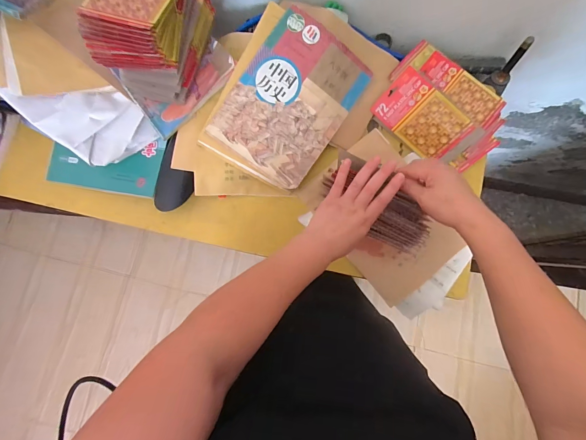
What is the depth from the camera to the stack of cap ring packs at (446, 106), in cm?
53.3
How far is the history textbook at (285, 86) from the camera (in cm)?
51.8
